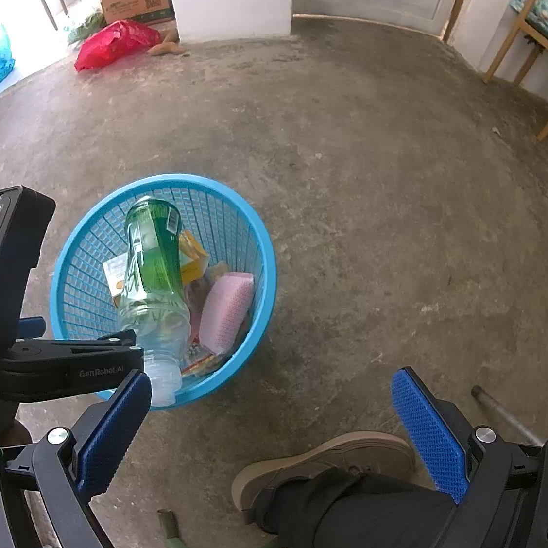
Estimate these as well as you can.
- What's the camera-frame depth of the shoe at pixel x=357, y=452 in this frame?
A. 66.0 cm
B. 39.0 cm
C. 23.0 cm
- B
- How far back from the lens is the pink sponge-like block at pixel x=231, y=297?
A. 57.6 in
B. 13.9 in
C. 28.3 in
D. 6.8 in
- B
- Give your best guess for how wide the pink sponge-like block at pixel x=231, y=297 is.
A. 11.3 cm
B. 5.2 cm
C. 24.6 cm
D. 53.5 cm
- B
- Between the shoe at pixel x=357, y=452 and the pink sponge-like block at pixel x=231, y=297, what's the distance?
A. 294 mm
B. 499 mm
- A
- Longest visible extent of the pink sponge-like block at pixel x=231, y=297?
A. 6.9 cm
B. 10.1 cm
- B
